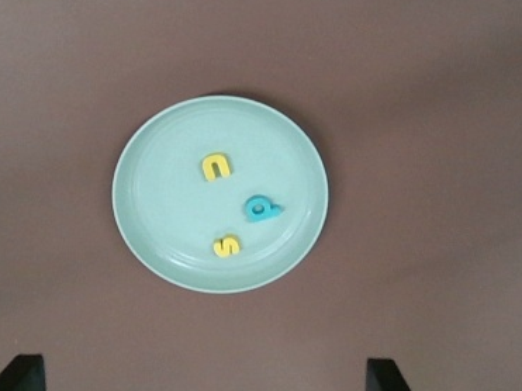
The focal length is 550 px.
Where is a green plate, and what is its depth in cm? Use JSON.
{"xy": [185, 199], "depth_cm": 52.2}
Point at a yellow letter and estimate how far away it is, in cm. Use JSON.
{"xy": [217, 163], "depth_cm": 50.8}
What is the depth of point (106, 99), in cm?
48.9
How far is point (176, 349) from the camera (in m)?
0.594
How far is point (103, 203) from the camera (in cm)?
52.6
